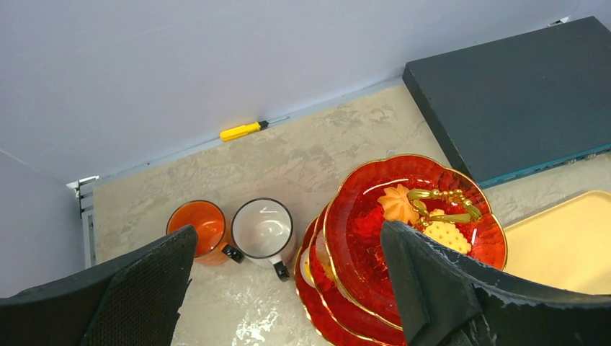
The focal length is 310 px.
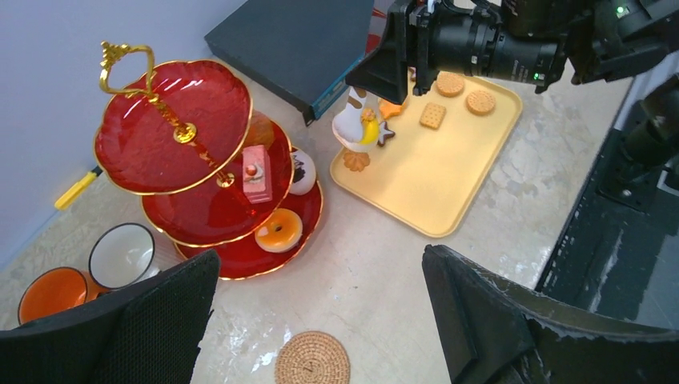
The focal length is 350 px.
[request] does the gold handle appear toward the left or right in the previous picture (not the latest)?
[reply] right
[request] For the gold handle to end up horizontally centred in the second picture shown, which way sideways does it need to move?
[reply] right
